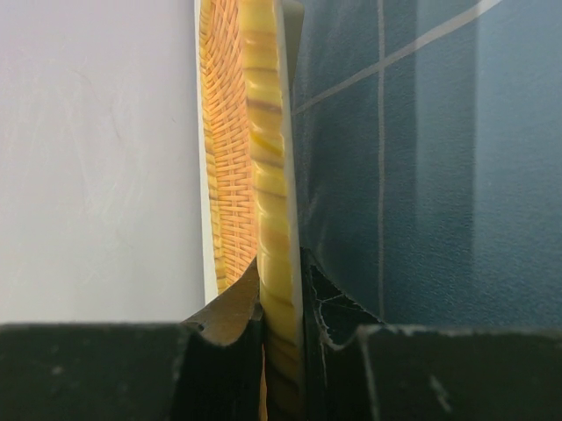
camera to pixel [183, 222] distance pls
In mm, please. About 731 millimeters.
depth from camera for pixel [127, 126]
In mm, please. I'd estimate 682 millimeters.
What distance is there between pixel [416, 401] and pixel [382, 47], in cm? 10.6 centimeters
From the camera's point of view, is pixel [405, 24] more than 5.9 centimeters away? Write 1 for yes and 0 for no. 1
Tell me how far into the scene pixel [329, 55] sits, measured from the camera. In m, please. Somewhere near 0.149 meters.
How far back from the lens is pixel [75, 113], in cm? It's about 65.4 centimeters away.
